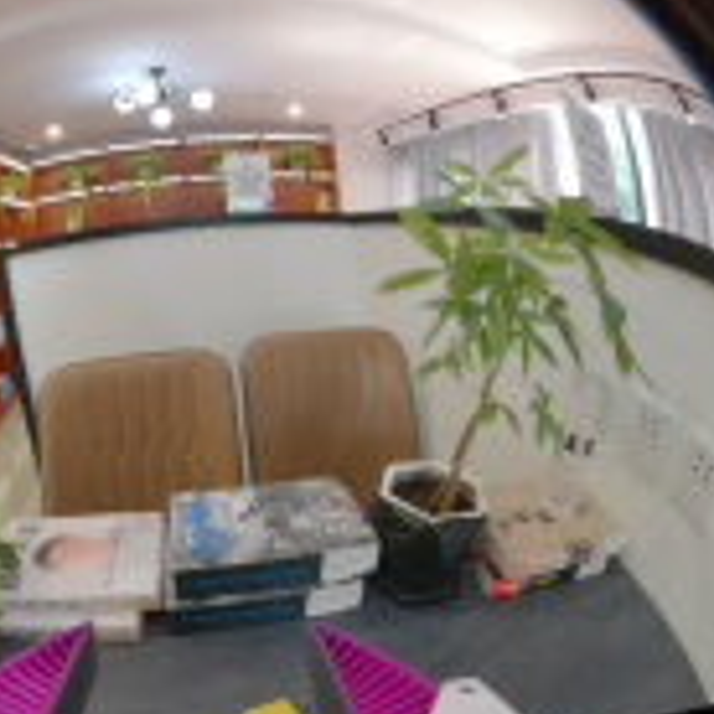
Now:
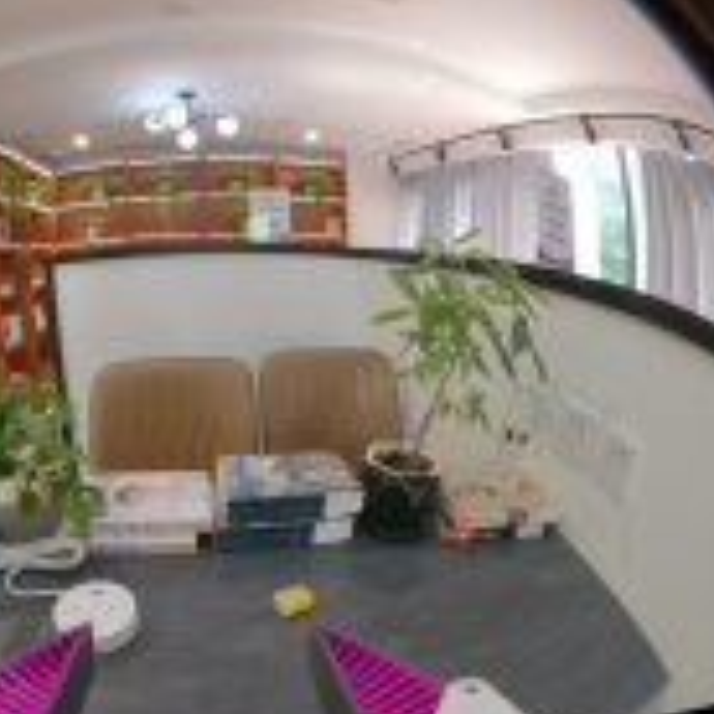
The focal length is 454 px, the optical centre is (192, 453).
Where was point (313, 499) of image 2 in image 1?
[302, 561]
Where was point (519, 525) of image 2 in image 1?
[581, 563]
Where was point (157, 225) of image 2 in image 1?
[140, 212]
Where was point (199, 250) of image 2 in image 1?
[171, 227]
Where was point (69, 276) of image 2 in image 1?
[24, 267]
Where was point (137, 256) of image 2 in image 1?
[97, 239]
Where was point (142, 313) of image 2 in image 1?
[107, 303]
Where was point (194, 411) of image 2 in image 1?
[160, 418]
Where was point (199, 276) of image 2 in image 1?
[169, 257]
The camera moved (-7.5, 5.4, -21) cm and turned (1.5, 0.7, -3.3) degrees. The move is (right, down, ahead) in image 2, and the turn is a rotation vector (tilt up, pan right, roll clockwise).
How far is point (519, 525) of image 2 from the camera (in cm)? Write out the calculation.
Same point in image 1: (581, 563)
Lens distortion: too large to triangulate
Depth ~ 59.0 cm
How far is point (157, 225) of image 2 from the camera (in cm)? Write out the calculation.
Same point in image 1: (140, 212)
Lens distortion: too large to triangulate
Depth ~ 445.5 cm
